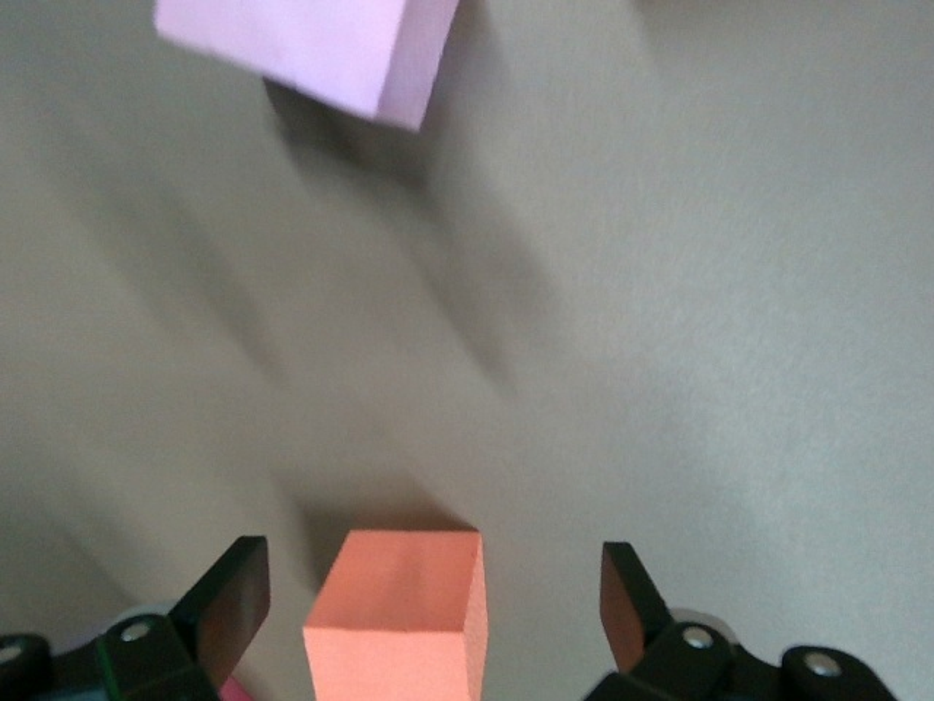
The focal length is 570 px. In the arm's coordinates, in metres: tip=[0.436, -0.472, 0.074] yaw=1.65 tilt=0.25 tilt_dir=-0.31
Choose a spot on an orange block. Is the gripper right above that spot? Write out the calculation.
Orange block: at (397, 612)
Going straight down, the gripper lands at: (465, 442)
Gap right in the picture ≈ -0.022 m
Gap up in the picture ≈ -0.046 m
Picture right, in the arm's axes = (cos(yaw), sin(yaw)) = (cos(1.65), sin(1.65)) = (-0.079, 0.997)
Picture up, in the arm's axes = (-sin(yaw), cos(yaw)) = (-0.997, -0.079)
Move = gap right × picture right + gap up × picture up = -0.022 × (-0.079, 0.997) + (-0.046) × (-0.997, -0.079) = (0.048, -0.018) m
Goal = tip + move = (0.436, -0.472) + (0.048, -0.018) = (0.484, -0.490) m
Distance to move = √(0.048² + (-0.018)²) = 0.051 m
Lined up (within 0.02 m)? 0.051 ≥ 0.02, so no
